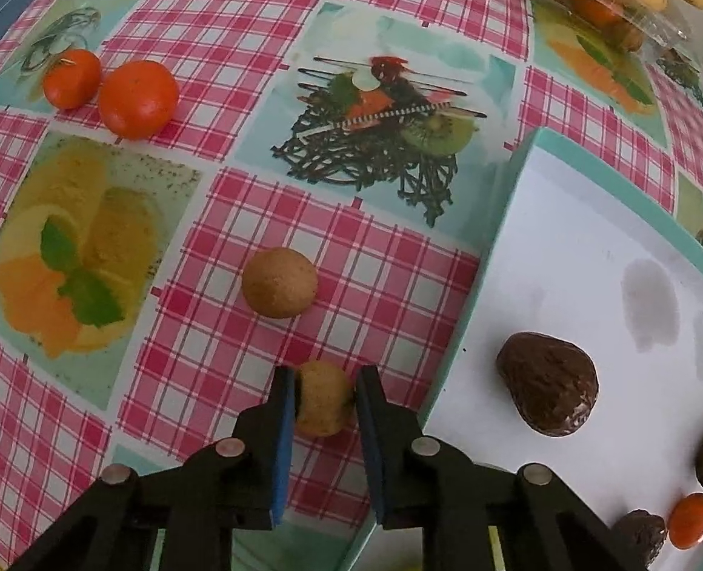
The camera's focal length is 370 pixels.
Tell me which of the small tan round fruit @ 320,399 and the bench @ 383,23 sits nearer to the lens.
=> Closer: the small tan round fruit
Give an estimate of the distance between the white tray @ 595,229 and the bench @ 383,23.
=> My estimate is 15.5 centimetres.
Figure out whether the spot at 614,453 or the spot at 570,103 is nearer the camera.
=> I'd say the spot at 614,453.
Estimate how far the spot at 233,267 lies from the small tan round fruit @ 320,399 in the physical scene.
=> Estimated: 6.4 centimetres.
